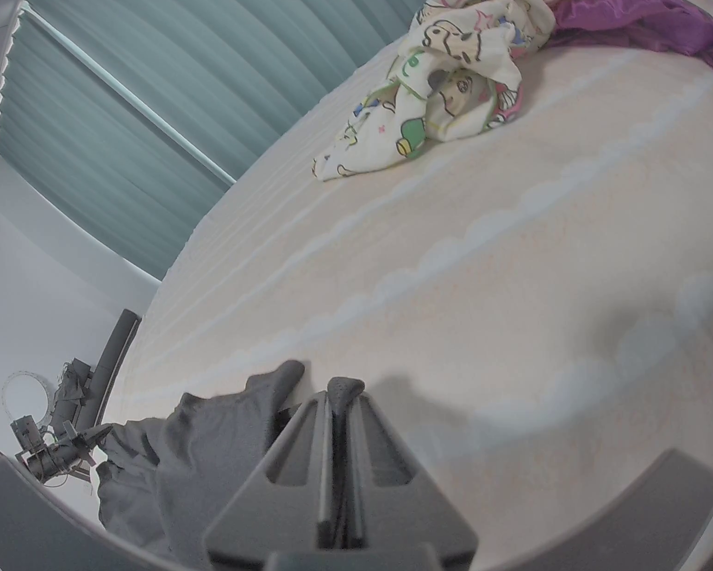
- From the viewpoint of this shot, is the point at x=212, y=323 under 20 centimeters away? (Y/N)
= N
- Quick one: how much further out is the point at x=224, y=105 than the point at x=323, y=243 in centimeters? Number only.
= 85
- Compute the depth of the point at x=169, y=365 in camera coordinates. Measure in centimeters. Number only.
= 30
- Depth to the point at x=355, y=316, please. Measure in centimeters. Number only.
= 14
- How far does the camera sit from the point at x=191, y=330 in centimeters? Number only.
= 31
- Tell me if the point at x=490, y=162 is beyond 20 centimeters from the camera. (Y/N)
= N
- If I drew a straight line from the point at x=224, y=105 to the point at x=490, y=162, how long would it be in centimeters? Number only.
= 158
